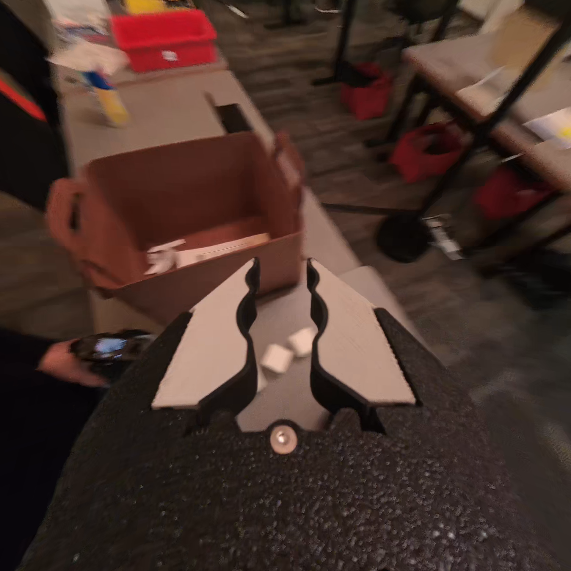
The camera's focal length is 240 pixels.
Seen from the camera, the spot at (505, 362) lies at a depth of 1.38 m.
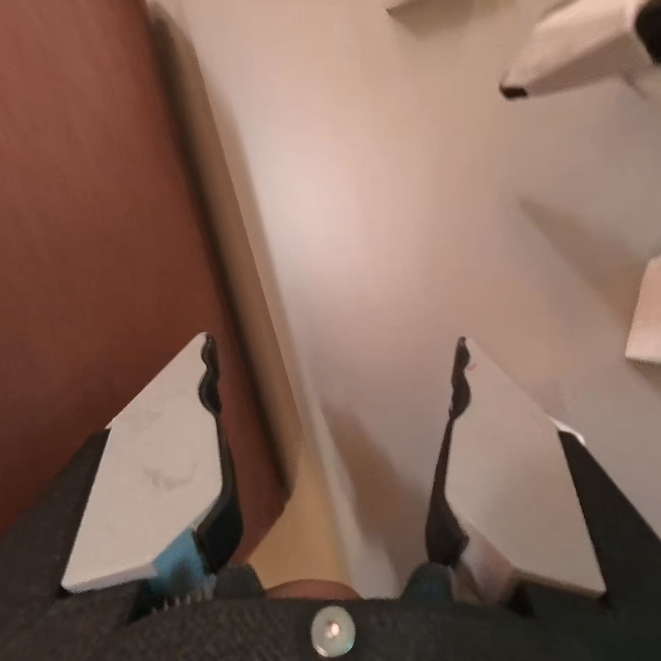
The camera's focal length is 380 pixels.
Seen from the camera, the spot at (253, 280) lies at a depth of 0.27 m.
